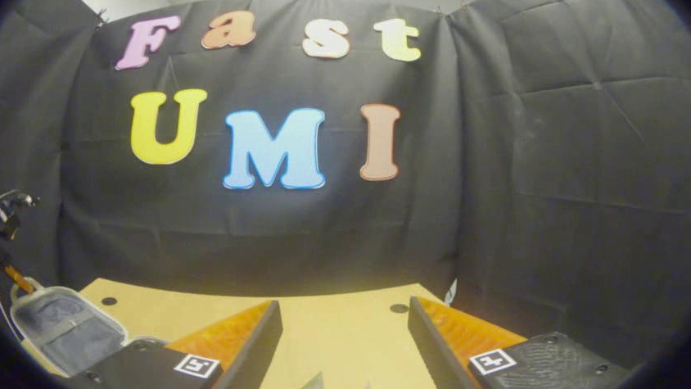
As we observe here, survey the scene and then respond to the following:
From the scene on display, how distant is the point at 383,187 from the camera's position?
0.868 m

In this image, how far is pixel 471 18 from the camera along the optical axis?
2.475 feet

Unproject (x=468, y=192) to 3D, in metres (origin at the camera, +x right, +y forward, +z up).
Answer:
(0.439, 0.852, 0.006)

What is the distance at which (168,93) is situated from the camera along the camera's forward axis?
2.275 ft

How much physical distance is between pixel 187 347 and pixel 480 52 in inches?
44.67

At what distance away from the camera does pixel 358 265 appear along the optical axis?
0.867 metres

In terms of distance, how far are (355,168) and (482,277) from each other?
1.998ft

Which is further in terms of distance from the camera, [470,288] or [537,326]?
[470,288]

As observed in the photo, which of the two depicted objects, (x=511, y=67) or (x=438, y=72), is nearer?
(x=511, y=67)

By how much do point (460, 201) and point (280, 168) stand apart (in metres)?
0.642

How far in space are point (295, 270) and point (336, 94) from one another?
682 mm

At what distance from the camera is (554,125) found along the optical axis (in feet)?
1.791

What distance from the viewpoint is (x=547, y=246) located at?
0.562 m

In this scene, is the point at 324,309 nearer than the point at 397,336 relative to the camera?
No

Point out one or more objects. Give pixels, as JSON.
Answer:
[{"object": "open suitcase", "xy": [65, 331]}]

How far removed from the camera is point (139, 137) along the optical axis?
2.215 feet

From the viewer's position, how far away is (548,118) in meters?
0.561

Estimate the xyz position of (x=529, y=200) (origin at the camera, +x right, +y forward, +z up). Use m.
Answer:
(0.547, 0.633, -0.026)
